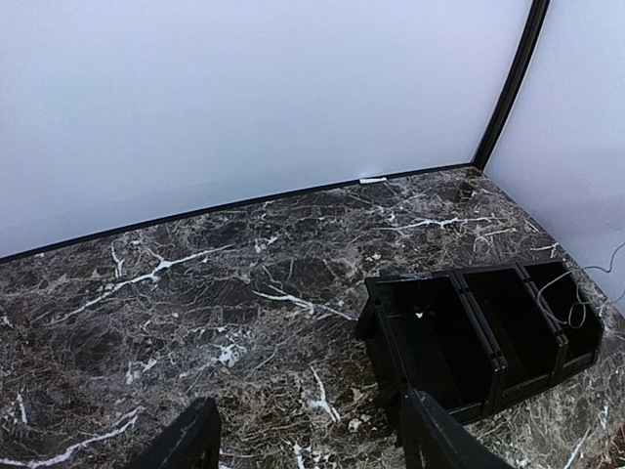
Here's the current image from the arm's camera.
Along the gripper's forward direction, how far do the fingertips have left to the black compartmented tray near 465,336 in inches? 8.1 inches
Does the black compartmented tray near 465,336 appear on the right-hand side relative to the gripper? Yes
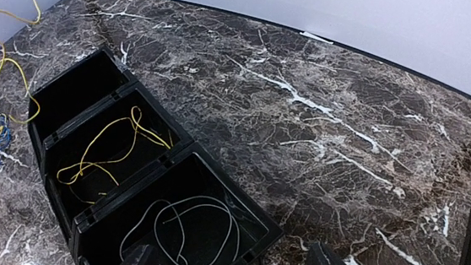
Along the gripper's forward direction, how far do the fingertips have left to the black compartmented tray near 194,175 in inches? 6.6 inches
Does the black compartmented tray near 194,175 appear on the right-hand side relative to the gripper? No
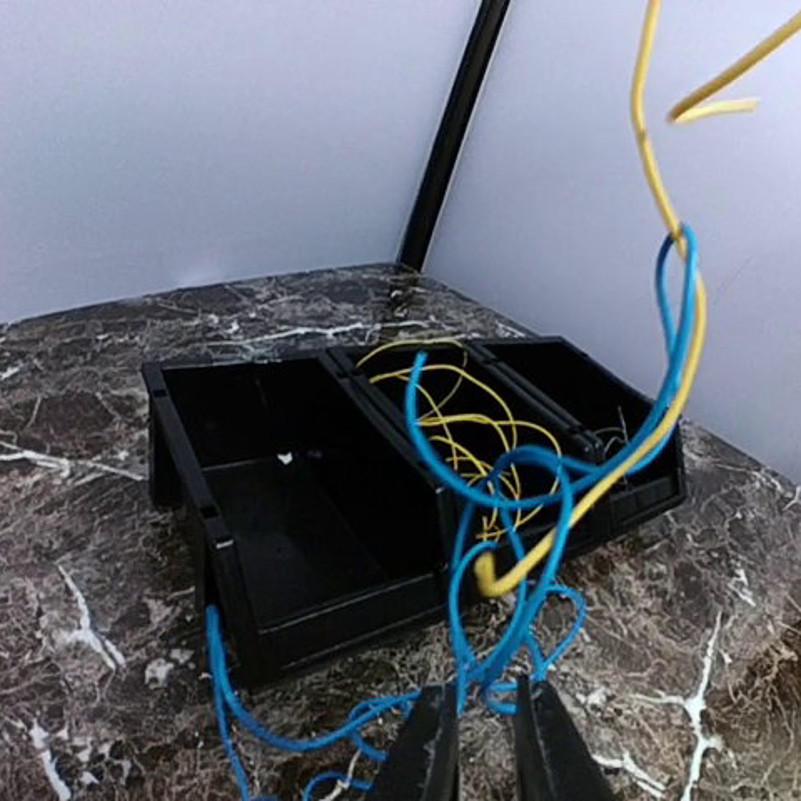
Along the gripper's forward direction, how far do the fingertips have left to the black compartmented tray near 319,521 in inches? 8.4 inches
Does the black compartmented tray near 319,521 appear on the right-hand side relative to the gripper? No
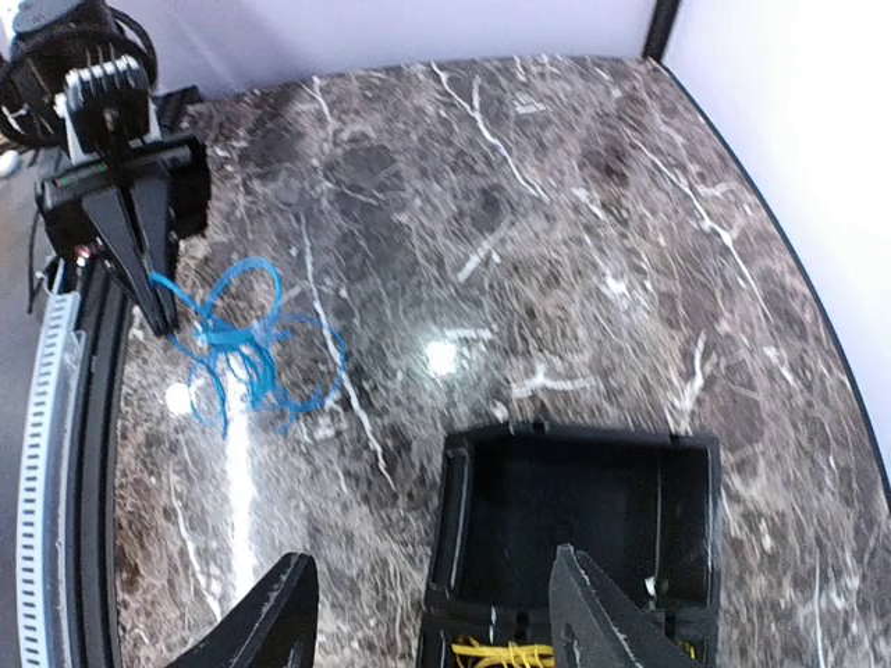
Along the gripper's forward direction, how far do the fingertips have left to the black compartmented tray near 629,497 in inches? 7.0 inches
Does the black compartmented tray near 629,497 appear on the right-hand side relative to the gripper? Yes
